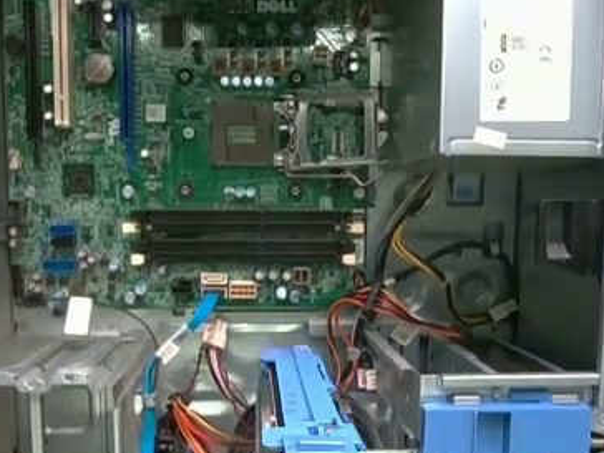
(1) Find the distance between the cage at <505, 447> and the camera. (Unit: centimetres) Just the number.
Solution: 31.0
(2) I need the actual distance from the motherboard at <189, 97> to the disk at <316, 428>, not the on-screen one. (Unit: centimetres) Just the number.
Solution: 32.4
(3) Estimate depth: the spot at <404, 347>. (Unit: centimetres) Just the number.
Solution: 44.8
(4) What's the distance from my viewpoint to the motherboard at <189, 97>? (Unit: centimetres) Just the number.
Solution: 44.4
